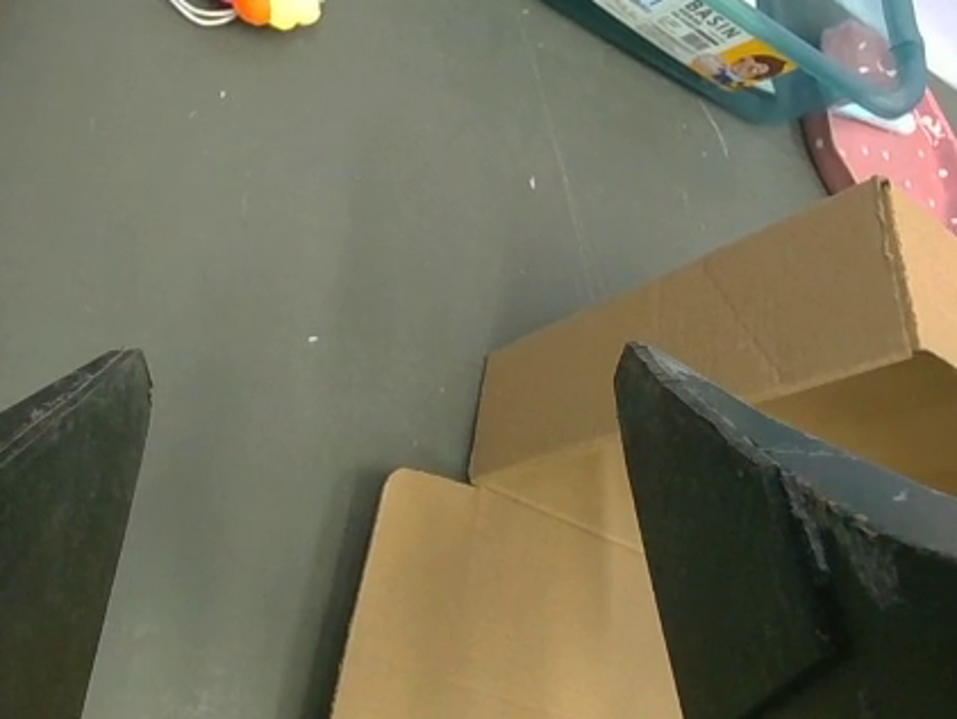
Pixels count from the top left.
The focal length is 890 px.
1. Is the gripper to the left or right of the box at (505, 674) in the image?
left
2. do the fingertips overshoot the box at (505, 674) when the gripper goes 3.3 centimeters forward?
yes
